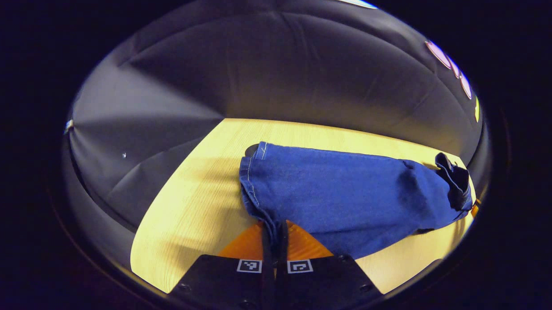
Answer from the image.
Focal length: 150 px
Which one's further back, point 331,219 or point 342,73?
Answer: Point 342,73.
Compare the depth of point 175,103 and point 200,135. Which is farther?
Answer: Point 200,135.
Point 290,209 — depth?
Answer: 154 millimetres.
So how far away from us is point 165,130 in this picture?
Answer: 275 millimetres.
Distance of point 353,117 from the lens?
Answer: 279 millimetres.
